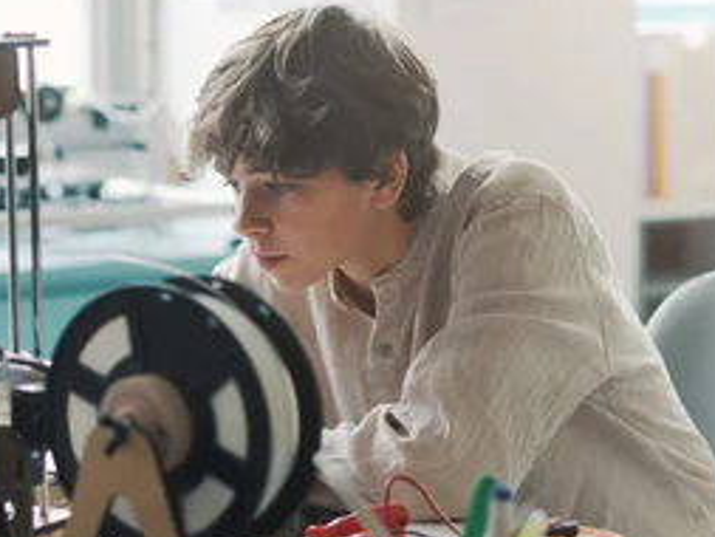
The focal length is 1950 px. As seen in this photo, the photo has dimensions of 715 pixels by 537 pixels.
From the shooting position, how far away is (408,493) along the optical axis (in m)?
1.66

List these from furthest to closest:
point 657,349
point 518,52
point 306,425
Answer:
point 518,52 > point 657,349 > point 306,425

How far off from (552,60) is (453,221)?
1.71 metres

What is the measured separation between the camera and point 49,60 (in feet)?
12.8

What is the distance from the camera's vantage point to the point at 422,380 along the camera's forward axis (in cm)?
174

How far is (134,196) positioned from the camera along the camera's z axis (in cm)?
327

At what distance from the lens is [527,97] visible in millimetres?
3546

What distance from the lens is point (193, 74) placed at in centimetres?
382

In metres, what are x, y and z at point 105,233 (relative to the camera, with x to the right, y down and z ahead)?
(-0.44, -0.06, 3.37)

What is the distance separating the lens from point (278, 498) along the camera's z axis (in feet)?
4.09

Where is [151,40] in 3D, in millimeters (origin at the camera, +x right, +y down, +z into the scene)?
(-396, -438, 3742)

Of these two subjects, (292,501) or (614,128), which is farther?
(614,128)

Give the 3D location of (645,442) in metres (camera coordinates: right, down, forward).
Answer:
(0.27, 0.16, 1.87)

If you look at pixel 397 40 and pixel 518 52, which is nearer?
pixel 397 40

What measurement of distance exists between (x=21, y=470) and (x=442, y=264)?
59 centimetres

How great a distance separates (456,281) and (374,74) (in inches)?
8.1

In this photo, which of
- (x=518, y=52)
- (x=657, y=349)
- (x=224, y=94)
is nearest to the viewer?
(x=224, y=94)

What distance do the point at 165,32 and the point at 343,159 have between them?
7.05 feet

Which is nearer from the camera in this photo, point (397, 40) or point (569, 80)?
point (397, 40)

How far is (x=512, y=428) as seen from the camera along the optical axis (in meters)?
1.73

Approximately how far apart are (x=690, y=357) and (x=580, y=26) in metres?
1.53

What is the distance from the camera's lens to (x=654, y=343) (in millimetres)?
2144

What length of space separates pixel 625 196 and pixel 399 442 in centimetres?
202
